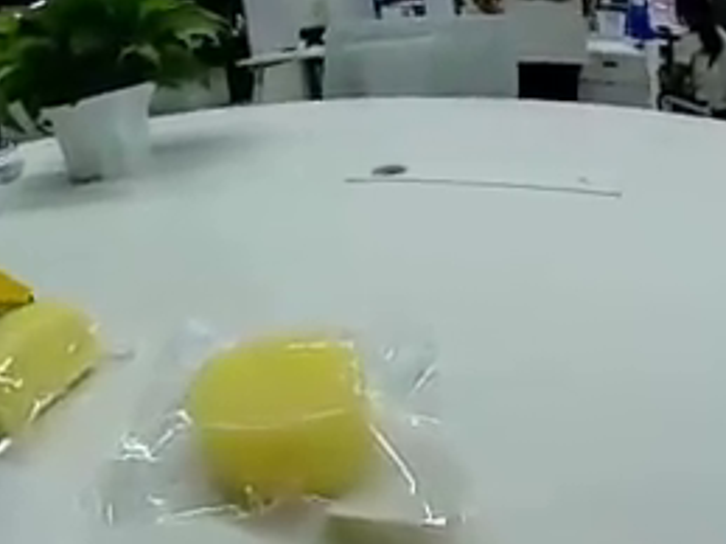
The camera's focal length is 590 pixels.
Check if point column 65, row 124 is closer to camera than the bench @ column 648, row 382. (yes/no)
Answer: no
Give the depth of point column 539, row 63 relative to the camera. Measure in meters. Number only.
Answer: 2.426
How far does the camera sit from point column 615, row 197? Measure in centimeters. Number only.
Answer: 54.3
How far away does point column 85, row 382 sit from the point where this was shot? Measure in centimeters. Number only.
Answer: 31.7
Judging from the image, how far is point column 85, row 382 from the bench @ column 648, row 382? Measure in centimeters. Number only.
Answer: 31.6
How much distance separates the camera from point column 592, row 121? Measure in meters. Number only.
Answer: 0.892
